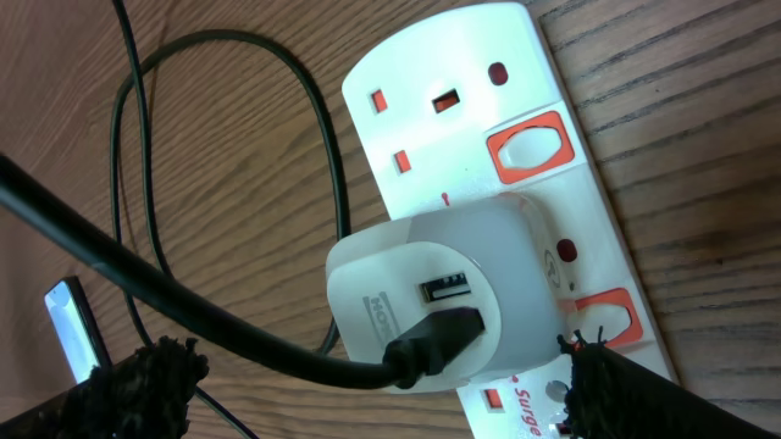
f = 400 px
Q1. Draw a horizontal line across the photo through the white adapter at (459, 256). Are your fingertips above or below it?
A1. Below.

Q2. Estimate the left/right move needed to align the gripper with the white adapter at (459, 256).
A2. Right by 17 millimetres.

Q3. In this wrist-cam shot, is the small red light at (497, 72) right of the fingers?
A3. Yes.

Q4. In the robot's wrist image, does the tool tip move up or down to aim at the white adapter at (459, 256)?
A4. Up.

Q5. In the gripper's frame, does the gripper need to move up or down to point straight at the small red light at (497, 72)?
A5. Up.

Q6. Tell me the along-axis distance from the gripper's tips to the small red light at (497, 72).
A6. 49 millimetres.

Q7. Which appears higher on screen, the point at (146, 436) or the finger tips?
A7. The finger tips.

